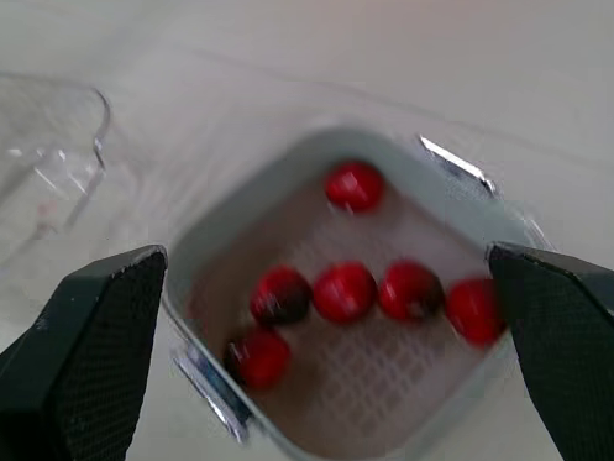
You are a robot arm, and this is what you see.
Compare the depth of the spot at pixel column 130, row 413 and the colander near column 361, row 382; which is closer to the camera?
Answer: The spot at pixel column 130, row 413.
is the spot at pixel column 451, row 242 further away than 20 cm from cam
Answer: Yes.
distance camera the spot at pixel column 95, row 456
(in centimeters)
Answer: Approx. 6.6 cm.
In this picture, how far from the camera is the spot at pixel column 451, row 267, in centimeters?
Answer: Approx. 25.9 cm.
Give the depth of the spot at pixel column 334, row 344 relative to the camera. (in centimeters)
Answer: Approx. 25.2 cm.
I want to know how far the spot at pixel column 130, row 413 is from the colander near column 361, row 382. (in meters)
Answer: Approx. 0.177 m.
